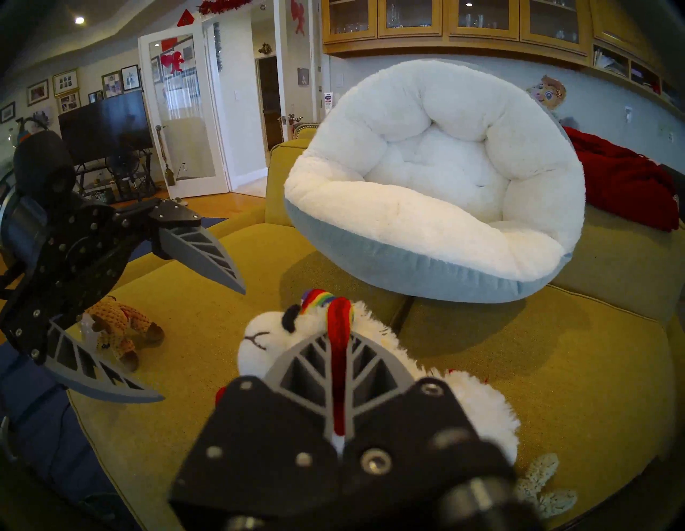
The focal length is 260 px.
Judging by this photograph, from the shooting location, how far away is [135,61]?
2806 mm

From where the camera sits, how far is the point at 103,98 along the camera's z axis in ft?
9.314

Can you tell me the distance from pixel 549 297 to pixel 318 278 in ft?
1.480

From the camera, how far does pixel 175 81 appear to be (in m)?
2.641

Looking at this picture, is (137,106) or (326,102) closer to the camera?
(326,102)

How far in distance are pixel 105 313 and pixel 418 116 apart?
1.938 ft

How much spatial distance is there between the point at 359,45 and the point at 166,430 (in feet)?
6.971

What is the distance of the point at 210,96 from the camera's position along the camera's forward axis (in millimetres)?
2722

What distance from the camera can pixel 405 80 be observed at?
416mm

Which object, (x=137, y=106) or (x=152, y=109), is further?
(x=137, y=106)

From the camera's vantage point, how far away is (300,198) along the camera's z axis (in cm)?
40.5

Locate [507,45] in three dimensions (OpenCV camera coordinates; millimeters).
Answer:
(952, -1222, 1168)

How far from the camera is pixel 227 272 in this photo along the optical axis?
172 mm

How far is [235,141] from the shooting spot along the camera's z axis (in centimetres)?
323.5

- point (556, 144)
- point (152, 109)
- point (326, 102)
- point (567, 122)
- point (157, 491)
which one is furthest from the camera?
point (152, 109)

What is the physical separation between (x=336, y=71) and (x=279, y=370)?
96.73 inches

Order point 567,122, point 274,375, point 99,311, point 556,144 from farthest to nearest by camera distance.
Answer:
point 567,122
point 556,144
point 99,311
point 274,375

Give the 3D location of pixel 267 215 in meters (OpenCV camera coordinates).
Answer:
(-0.250, -0.172, 0.920)

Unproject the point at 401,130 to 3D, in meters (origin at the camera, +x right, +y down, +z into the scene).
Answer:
(0.125, -0.261, 0.494)

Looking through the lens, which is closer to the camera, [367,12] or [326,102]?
[367,12]

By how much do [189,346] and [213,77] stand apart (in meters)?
3.424

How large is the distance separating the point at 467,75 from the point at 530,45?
56.49 inches

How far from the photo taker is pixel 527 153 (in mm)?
385
